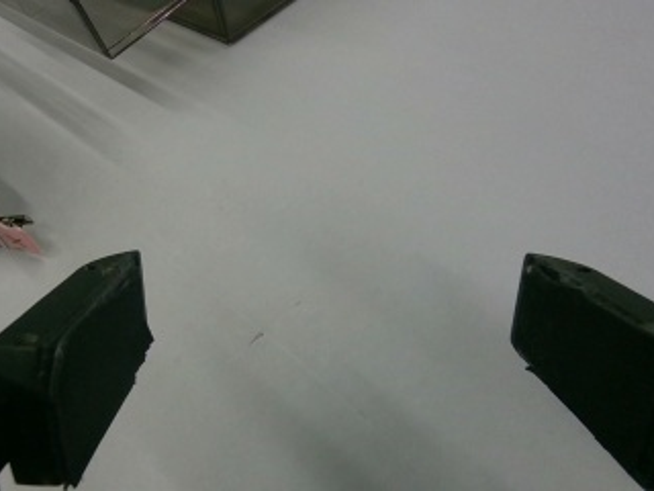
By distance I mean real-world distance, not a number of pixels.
The estimated distance from pixel (313, 311) to pixel (317, 119) is 101 mm.
The camera sees pixel (252, 258) at a depth of 168 mm.
From the viewpoint of this photo, pixel (317, 119) is 211 mm away.
A string stretched from pixel (252, 258) to pixel (278, 82) would measure 110 mm.
Pixel (227, 138) sits 208 mm from the camera.
